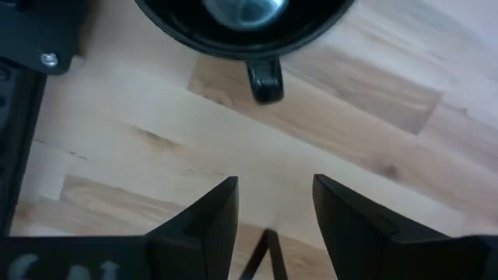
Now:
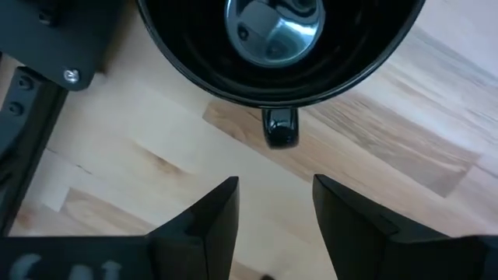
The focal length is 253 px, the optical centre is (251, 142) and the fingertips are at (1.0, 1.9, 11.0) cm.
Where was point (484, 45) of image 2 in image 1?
out of view
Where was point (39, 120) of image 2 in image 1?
[22, 110]
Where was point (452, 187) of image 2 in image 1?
[422, 126]
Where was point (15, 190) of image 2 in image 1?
[9, 185]
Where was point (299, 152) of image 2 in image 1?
[285, 111]
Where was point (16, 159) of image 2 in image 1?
[6, 152]
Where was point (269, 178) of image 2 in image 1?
[259, 139]
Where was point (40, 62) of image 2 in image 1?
[13, 49]
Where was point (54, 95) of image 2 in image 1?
[32, 84]
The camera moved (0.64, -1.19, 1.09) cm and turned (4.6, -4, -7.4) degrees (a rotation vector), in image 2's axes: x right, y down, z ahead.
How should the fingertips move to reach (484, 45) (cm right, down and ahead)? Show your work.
Match in image 1: out of view, so can't triangulate
Depth by eye ≈ 16.9 cm
Right of the camera ≈ 15.7 cm
Down from the camera ≈ -6.6 cm
Offset = (right, down, depth) - fingertips = (15.7, -6.6, 16.9) - (1.0, 1.9, 11.0) = (14.7, -8.5, 5.9) cm
Is that point where the fingertips would close? no
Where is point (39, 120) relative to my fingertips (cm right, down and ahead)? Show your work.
Match in image 1: (22, 110)
Lens distortion: small
Corrected for the turn = (22, 110) rotated by (-4.6, 4, 7.4) degrees = (59, 106)
Parallax in x = 59 - 39 = 20 px
Pixels from centre = 59 - 251 = -192 px
Depth = (focal length × move right - pixels from centre × move ahead) / parallax = (253 × 0.64 - (-192) × 1.09) / 20 = (161.92 - (-209.28)) / 20 = 371.2 / 20 = 18.6 cm
Right of the camera ≈ -15.8 cm
Down from the camera ≈ -1.7 cm
Offset = (right, down, depth) - fingertips = (-15.8, -1.7, 18.6) - (1.0, 1.9, 11.0) = (-16.8, -3.6, 7.6) cm
Is that point where the fingertips would close? no
